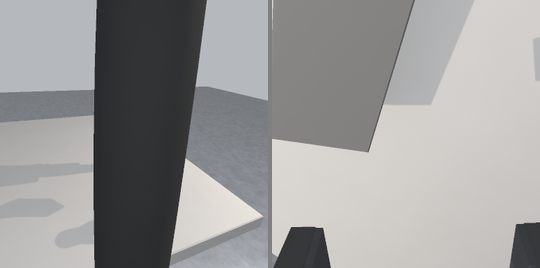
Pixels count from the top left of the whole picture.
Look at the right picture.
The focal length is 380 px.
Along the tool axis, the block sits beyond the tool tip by fifty millimetres.
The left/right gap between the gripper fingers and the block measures twenty-six millimetres to the left.
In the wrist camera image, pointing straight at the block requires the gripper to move up.
